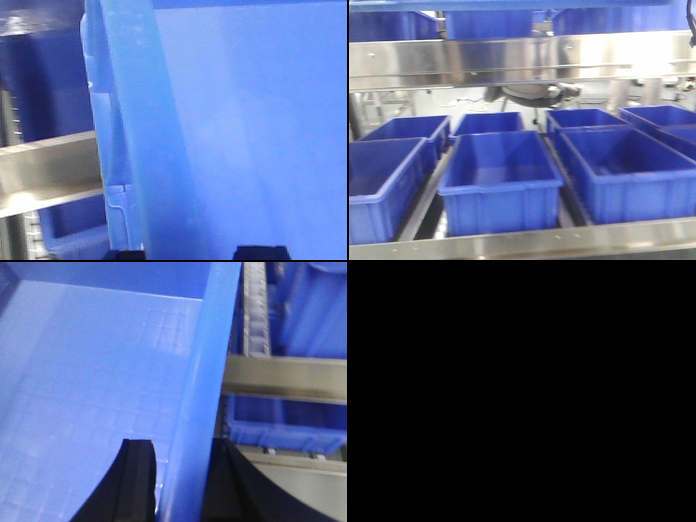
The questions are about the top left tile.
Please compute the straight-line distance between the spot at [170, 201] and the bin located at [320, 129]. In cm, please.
I'd say 22.7cm.
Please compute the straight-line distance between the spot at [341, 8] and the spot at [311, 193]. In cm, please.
I'd say 15.5cm.
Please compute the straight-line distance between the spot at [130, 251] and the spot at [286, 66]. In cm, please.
I'd say 24.8cm.
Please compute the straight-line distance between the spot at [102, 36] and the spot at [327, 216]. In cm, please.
I'd say 19.1cm.
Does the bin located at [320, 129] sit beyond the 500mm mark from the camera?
no
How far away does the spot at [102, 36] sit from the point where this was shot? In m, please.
It's roughly 0.180m from the lens.
